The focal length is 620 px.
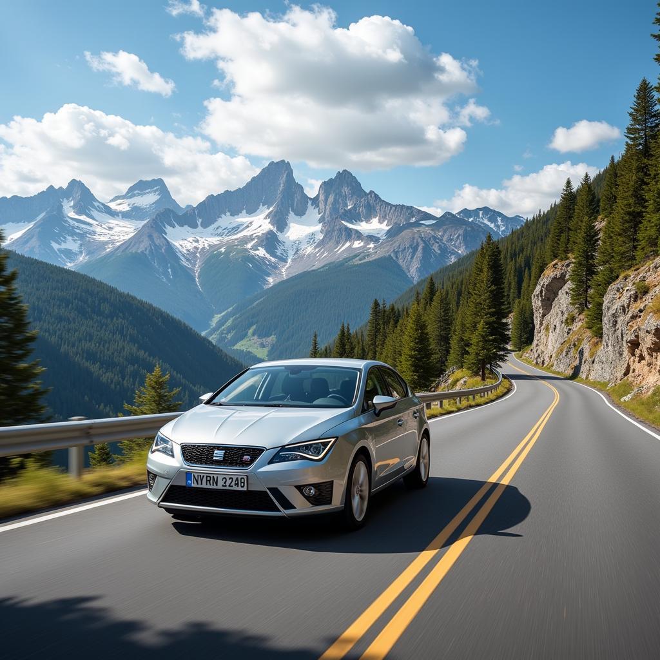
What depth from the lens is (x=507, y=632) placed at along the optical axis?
143 inches

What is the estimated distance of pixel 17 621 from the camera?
352 cm

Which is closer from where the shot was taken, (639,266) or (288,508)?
(288,508)

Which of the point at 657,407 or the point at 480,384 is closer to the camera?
the point at 657,407

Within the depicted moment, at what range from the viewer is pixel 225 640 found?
11.0ft

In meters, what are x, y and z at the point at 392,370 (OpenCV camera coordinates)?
(0.81, 0.53, 8.09)

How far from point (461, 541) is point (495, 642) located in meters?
2.22

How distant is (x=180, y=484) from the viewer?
17.0ft

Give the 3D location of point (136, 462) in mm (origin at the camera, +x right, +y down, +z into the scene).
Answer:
(-3008, 2057, 9641)

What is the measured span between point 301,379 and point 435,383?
244 feet

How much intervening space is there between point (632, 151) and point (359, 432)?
66.5 m

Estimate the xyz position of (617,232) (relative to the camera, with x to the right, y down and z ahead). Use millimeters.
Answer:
(27423, -9326, 59281)

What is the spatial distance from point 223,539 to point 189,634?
1915mm

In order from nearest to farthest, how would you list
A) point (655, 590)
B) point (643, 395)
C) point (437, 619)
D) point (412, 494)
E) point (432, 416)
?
point (437, 619)
point (655, 590)
point (412, 494)
point (432, 416)
point (643, 395)

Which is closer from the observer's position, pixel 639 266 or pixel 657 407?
pixel 657 407

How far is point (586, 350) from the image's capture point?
61.7m

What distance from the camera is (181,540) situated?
5.32m

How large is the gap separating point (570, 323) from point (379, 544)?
7320cm

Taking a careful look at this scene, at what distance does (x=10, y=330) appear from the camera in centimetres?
2125

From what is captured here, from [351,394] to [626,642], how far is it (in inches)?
135

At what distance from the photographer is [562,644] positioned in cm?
349

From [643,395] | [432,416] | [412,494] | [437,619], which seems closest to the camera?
[437,619]

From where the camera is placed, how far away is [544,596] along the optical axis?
4.30 m
